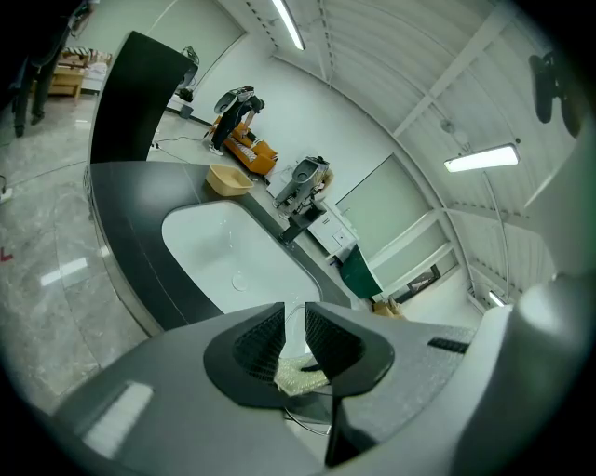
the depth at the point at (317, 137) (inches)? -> 108.6 in or so.
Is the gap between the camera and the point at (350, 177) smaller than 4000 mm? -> yep
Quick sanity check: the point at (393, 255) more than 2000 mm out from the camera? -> yep
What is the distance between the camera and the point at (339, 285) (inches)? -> I'd estimate 102.4 in.
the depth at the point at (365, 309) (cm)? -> 276.8 cm, roughly.
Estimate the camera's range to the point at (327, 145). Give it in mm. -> 2774 mm from the camera.
